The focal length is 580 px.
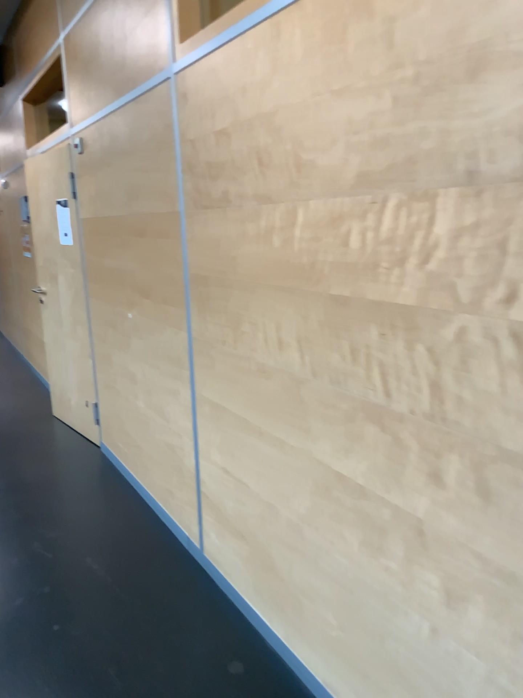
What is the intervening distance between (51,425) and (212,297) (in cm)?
281

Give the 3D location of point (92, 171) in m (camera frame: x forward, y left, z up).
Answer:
(3.30, 0.96, 0.97)

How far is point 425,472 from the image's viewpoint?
4.28ft

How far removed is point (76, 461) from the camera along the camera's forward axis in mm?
3766

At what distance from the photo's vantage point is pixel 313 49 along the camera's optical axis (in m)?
1.42

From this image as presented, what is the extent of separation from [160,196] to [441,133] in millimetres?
1574

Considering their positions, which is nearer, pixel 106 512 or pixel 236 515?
pixel 236 515

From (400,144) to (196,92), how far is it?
1070 mm

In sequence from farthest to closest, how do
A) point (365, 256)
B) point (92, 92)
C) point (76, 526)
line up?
point (92, 92), point (76, 526), point (365, 256)

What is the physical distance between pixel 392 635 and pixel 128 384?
2.14 meters

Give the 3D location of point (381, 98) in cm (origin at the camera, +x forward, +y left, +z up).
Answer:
(126, -27, 53)

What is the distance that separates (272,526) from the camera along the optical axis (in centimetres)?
198

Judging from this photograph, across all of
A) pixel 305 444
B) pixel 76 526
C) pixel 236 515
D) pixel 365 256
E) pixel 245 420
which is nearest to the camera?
pixel 365 256

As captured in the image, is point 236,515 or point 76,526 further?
point 76,526

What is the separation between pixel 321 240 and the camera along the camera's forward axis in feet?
5.00

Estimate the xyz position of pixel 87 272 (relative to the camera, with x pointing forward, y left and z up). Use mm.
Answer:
(3625, 1092, 432)

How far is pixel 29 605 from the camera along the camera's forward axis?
233 cm

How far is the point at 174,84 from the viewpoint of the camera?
7.13 ft

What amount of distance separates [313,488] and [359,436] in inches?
12.5

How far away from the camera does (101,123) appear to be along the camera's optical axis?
3043 millimetres

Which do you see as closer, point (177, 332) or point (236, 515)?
point (236, 515)

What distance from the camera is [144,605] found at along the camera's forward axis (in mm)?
2312

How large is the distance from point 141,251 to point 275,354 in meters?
1.24
